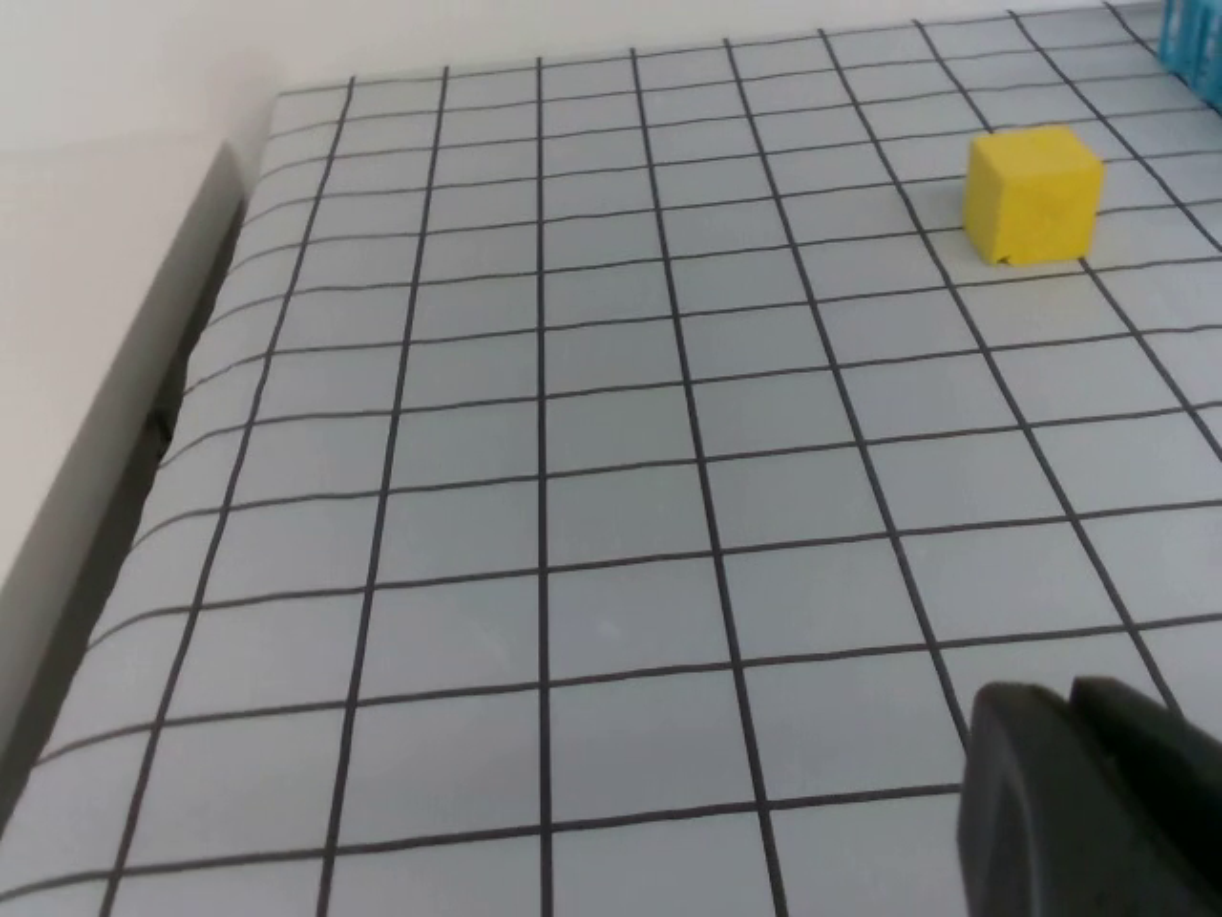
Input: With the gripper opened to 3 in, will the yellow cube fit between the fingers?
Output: yes
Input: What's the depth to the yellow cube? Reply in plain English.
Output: From where the picture was taken, the yellow cube is about 16.0 in away.
